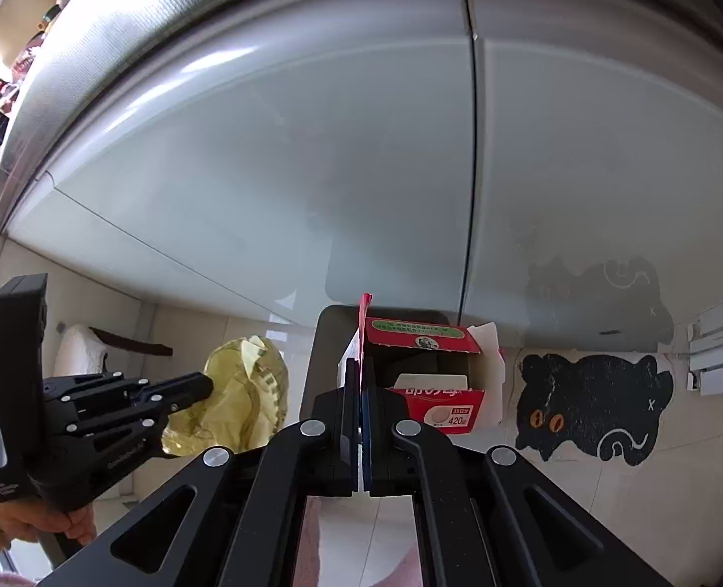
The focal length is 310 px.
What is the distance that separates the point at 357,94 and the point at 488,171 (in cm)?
7.7

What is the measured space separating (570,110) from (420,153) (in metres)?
0.076

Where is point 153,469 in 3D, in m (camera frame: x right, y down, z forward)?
(-0.819, 0.702, 0.861)

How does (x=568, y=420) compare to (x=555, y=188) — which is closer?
(x=555, y=188)

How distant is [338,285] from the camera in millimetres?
380

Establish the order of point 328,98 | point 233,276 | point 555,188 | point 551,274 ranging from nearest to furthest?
point 328,98 < point 555,188 < point 551,274 < point 233,276

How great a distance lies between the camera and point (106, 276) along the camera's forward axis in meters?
0.637

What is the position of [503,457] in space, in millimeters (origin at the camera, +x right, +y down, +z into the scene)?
(36, 41, 63)

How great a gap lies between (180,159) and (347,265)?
19.1 centimetres

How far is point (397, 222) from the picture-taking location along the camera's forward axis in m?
0.211

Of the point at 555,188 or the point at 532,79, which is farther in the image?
the point at 555,188

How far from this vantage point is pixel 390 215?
7.96 inches

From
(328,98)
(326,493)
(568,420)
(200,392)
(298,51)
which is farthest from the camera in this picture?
(568,420)

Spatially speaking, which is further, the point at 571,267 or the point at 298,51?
the point at 571,267

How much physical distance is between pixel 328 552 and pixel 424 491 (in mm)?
922

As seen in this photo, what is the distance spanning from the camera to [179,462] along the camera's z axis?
847 mm

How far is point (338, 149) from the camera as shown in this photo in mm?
145

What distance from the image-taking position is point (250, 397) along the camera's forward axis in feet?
0.641

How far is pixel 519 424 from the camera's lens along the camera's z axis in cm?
63.7

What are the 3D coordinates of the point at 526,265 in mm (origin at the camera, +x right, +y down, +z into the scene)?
(143, -25, 238)

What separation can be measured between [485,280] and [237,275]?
0.324 metres

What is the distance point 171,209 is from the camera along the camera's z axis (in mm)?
229

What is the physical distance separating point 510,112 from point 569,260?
163 mm
